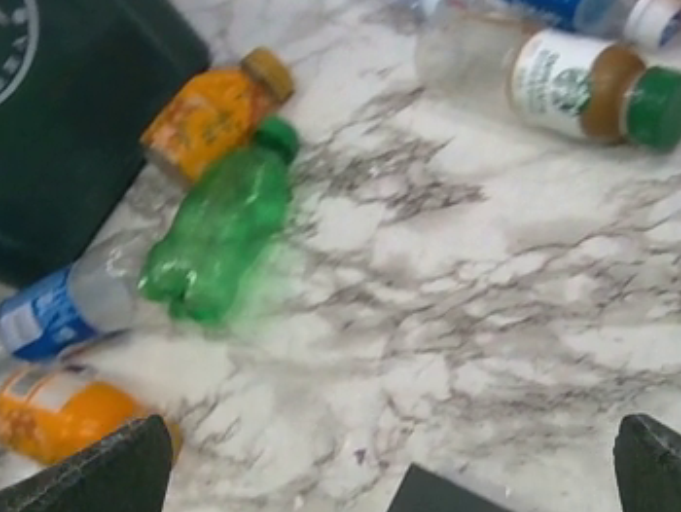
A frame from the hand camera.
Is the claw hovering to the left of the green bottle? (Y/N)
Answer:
N.
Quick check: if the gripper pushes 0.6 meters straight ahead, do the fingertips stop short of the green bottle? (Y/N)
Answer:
N.
